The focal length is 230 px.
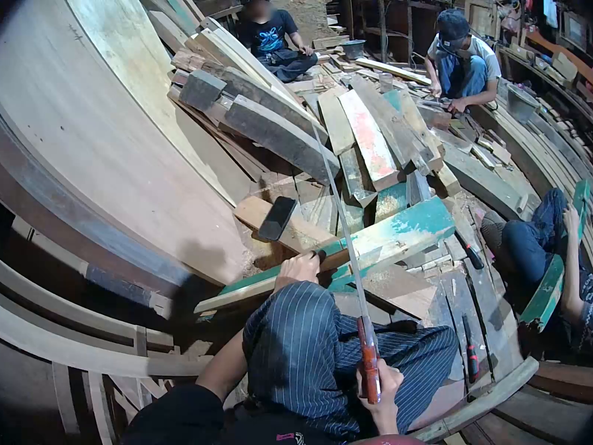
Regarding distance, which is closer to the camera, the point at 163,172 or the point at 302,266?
the point at 302,266

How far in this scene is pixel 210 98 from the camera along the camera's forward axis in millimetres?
641

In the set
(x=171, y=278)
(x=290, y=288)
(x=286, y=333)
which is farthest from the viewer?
(x=171, y=278)

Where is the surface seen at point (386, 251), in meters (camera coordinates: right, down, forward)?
(0.213, 0.069, 0.508)

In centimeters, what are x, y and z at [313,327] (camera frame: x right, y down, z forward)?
(2.2, 13.9, 27.9)

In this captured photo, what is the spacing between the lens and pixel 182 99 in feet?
2.087

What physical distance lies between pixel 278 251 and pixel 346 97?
91.3 centimetres

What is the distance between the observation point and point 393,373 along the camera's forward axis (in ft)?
0.918

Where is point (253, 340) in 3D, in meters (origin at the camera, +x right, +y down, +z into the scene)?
(-0.071, 0.192, 0.332)

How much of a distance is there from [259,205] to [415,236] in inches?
21.67

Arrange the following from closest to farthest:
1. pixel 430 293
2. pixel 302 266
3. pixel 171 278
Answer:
pixel 302 266
pixel 430 293
pixel 171 278

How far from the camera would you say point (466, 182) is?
0.794 m

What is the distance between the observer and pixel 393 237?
0.515 metres

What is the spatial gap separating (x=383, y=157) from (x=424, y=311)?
1.608ft

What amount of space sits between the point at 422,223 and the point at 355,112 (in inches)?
27.73

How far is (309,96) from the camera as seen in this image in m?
1.346

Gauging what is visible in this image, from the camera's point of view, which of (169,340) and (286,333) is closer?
(286,333)

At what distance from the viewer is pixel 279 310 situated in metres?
0.299

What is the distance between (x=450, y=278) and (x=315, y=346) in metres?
0.627

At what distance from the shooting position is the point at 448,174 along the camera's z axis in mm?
692

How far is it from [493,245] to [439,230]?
457mm

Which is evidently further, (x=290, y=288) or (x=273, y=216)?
(x=273, y=216)

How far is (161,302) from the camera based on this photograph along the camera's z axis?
2.444ft
